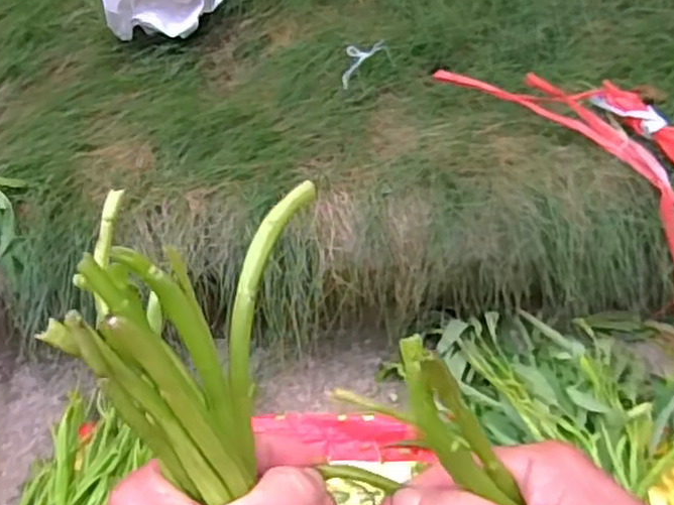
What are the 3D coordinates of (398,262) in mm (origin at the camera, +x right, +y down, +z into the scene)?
(64, 10, 792)

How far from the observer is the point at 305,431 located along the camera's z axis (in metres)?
0.793

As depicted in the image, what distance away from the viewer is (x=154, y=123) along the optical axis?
3.080ft

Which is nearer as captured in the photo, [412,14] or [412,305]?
[412,305]

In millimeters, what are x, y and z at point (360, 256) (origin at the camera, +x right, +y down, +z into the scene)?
(24, 4, 776)

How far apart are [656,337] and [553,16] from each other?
1.465 ft

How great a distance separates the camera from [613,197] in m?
0.783

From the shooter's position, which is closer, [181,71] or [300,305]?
[300,305]

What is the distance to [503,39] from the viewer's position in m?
0.994

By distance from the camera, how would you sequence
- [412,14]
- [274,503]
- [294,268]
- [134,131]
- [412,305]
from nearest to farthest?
[274,503] < [294,268] < [412,305] < [134,131] < [412,14]

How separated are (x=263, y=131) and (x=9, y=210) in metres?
0.322

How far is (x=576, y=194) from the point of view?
79.1cm

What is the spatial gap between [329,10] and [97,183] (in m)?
0.440

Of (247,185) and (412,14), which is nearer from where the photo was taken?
(247,185)

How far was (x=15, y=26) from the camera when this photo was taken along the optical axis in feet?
3.242

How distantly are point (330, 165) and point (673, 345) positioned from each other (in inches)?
17.47

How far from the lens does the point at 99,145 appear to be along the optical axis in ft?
2.944

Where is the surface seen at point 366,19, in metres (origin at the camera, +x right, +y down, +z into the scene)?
(0.043, -0.348, 1.067)

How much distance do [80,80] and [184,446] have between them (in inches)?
32.50

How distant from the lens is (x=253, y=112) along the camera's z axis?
36.25 inches

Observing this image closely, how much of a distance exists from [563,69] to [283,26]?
1.267 feet

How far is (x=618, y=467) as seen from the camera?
729 mm

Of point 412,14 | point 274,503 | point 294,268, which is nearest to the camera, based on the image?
point 274,503
